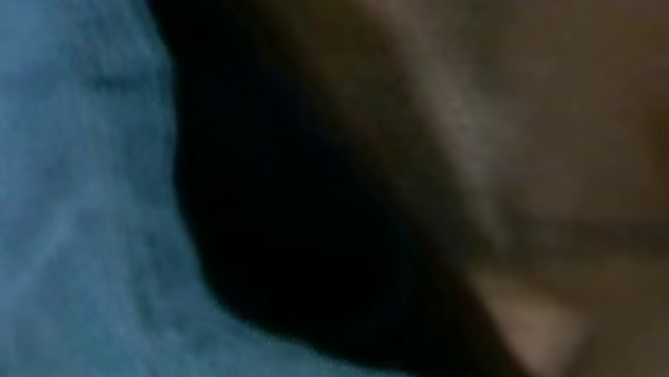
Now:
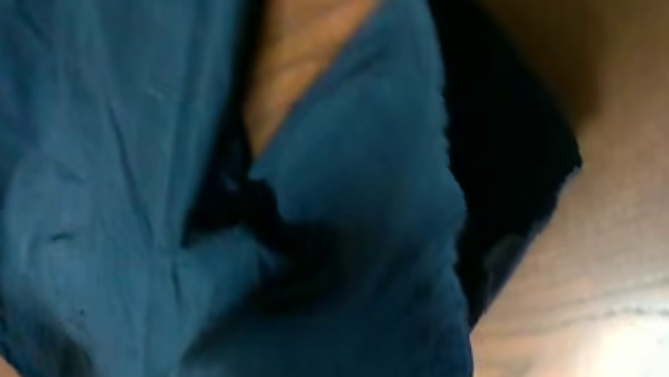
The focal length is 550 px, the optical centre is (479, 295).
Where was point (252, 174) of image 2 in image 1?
out of view
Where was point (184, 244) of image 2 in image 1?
out of view
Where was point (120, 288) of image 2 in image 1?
out of view
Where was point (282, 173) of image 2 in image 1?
out of view
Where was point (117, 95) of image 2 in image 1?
out of view
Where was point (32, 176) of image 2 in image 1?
out of view
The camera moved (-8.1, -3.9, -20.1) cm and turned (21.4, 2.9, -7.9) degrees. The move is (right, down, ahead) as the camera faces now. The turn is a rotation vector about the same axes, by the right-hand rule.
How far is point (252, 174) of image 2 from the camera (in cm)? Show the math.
Same point in image 1: out of view, so can't triangulate
Depth by eye ≈ 32.5 cm
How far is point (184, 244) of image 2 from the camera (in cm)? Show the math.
Same point in image 1: out of view, so can't triangulate
Depth by eye ≈ 34.6 cm
